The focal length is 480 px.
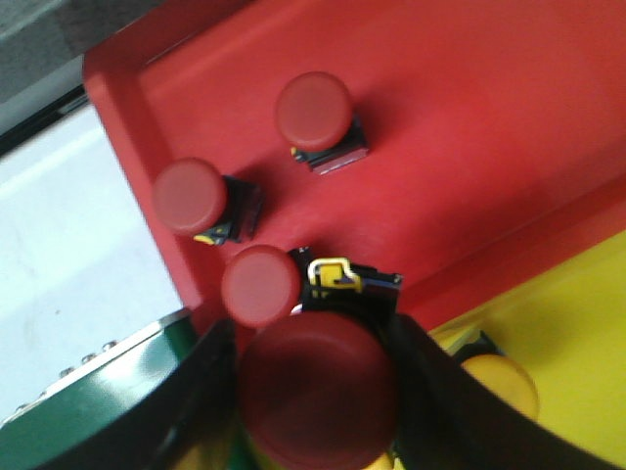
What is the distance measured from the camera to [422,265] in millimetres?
287

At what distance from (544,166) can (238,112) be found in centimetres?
19.1

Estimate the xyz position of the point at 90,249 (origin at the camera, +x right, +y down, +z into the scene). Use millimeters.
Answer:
(-150, 18, 332)

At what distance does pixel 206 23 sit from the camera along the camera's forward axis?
319 millimetres

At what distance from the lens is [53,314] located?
331mm

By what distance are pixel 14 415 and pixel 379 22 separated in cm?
30.6

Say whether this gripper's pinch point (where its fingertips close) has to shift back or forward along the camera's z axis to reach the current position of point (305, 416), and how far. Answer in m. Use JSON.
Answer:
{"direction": "back", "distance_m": 0.018}

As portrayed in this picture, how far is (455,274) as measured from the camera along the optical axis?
271 millimetres

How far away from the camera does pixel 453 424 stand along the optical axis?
2.77 inches

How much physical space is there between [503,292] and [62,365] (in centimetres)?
28.2

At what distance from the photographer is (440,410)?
2.95 inches

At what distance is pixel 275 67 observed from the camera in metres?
0.317

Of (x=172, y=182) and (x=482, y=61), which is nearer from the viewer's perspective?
(x=172, y=182)

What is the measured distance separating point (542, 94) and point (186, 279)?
235mm

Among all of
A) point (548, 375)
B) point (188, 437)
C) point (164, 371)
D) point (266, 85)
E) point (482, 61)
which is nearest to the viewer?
point (188, 437)

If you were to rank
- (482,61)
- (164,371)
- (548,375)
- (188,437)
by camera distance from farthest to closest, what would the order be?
(482,61) > (548,375) > (164,371) > (188,437)

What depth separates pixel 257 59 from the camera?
320mm

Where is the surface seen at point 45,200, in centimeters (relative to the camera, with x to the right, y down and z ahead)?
(-18.7, -1.6, 34.3)

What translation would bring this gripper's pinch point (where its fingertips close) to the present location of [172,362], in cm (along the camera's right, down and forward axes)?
(-7.1, 3.7, 12.2)

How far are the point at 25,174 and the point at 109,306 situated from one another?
0.116 meters

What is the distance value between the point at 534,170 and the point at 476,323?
0.311ft

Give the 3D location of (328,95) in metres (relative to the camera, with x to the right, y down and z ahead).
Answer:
(0.009, -0.061, 0.230)

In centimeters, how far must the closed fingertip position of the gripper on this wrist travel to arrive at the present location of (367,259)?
18.0

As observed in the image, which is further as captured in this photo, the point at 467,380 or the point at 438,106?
the point at 438,106

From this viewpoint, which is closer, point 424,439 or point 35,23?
point 424,439

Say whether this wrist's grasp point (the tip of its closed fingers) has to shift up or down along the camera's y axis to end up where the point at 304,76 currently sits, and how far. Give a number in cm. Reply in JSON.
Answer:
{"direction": "up", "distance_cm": 10.3}

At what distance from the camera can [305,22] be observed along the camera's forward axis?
316mm
